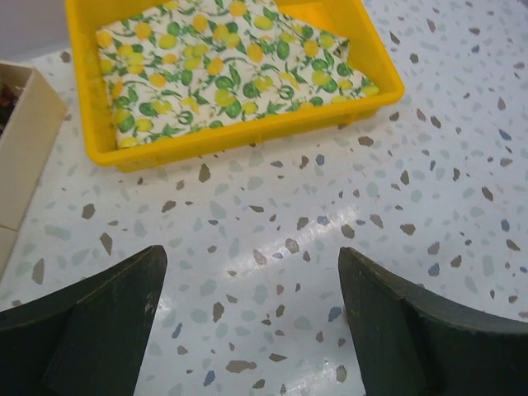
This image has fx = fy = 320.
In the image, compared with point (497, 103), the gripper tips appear lower.
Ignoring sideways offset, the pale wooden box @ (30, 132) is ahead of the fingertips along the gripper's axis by 20.9 centimetres.
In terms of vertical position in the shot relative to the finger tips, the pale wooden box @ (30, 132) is further up.
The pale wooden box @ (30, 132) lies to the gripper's left.
